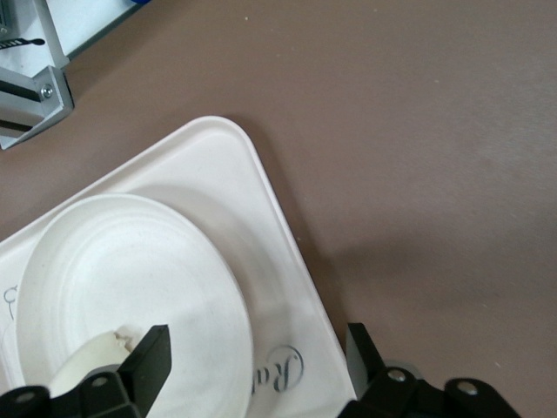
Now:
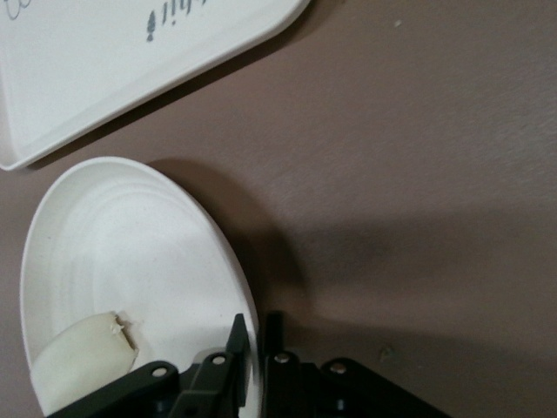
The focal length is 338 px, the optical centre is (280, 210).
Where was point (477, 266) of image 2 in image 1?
out of view
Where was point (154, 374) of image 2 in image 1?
on the gripper
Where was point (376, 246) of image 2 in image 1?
out of view
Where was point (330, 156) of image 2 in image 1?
out of view
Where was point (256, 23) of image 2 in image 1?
out of view
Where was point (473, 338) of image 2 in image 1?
out of view
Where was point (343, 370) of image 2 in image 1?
on the gripper
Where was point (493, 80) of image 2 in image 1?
out of view
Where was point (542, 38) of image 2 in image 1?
out of view
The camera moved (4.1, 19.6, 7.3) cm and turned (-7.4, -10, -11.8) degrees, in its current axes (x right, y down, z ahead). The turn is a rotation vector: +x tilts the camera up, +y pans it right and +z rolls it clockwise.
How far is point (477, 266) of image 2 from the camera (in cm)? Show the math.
Same point in image 1: out of view, so can't triangulate
Depth by eye ≈ 11.8 cm
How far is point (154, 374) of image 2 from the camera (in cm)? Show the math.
Same point in image 1: it moves with the camera, so can't triangulate
Depth by eye ≈ 10.7 cm
